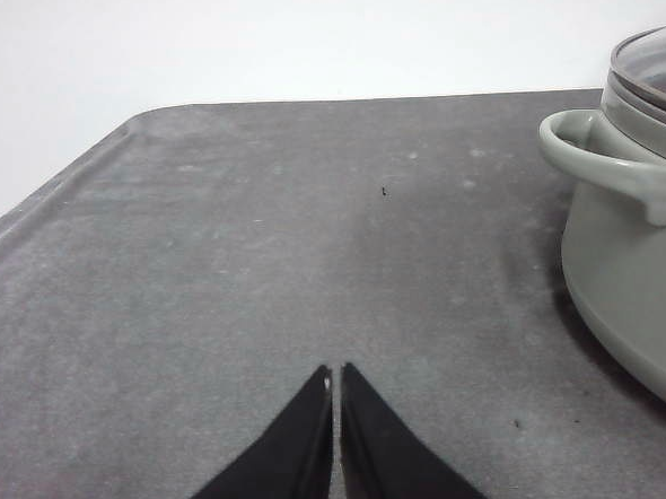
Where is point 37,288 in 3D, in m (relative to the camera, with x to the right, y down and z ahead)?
(-0.214, 0.028, 0.379)

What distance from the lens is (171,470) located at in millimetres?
244

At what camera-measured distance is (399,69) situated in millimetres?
696

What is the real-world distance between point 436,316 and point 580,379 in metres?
0.088

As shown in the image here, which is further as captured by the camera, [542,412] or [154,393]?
[154,393]

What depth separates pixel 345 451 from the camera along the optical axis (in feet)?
0.350

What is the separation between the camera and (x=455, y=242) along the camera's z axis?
392mm

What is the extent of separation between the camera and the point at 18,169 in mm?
811

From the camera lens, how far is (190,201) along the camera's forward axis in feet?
1.595

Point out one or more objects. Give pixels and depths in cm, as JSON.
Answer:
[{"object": "steamer", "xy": [634, 246], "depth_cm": 22.0}]

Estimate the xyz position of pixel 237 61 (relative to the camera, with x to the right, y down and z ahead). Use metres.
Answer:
(-0.130, -0.256, 0.707)

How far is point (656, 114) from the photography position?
205 millimetres

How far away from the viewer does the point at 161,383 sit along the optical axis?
0.954 feet

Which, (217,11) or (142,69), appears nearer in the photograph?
(217,11)

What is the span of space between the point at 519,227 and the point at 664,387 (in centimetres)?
19.5

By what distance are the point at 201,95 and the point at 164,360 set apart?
20.49 inches

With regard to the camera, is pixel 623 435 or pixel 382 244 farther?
pixel 382 244

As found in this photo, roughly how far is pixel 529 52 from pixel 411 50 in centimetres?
15.4
